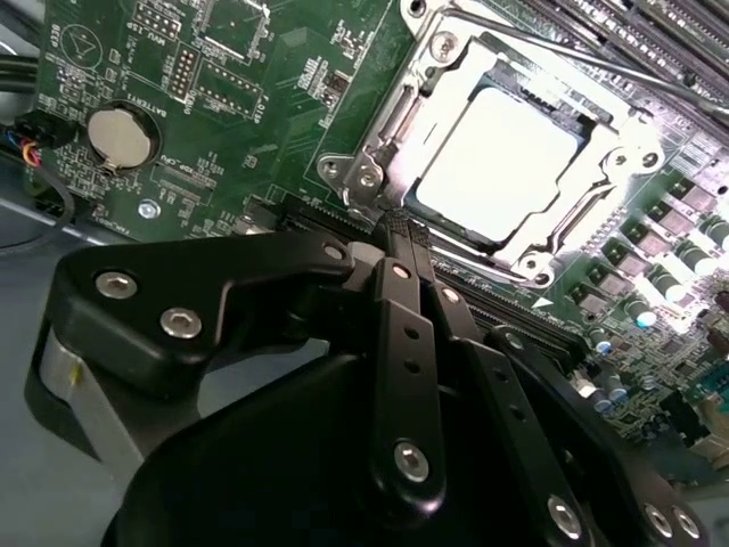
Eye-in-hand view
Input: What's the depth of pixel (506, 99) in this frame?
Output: Estimated at 13.6 cm.
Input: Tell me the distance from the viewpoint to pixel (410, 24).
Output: Around 13.2 cm.
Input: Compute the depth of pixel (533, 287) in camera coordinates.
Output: About 18.2 cm from the camera.
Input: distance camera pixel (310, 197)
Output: Approximately 16.3 cm.
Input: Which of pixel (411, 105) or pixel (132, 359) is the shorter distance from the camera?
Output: Pixel (132, 359) is nearer.
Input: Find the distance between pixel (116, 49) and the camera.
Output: It's roughly 13.8 cm from the lens.
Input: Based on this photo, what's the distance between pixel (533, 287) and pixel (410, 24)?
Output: 10.9 cm
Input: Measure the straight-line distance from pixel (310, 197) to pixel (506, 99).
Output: Best guess: 7.3 cm.
